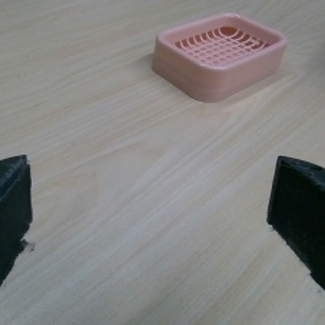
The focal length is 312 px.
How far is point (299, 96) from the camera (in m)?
0.30
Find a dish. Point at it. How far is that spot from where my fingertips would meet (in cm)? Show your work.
Where the fingertips would meet: pixel (149, 174), depth ≈ 11.4 cm
Dish: pixel (206, 82), depth ≈ 27.3 cm
Forward = object depth - fingertip depth = 27.3 - 11.4 = 15.9 cm
Right of the fingertips ≈ 6.4 cm
Down from the fingertips ≈ -7.0 cm
Straight-line distance = sqrt(forward^2 + right^2 + down^2) = sqrt(15.9^2 + 6.4^2 + (-7.0)^2) = 18.5 cm
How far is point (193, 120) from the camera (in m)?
0.27
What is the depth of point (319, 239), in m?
0.08
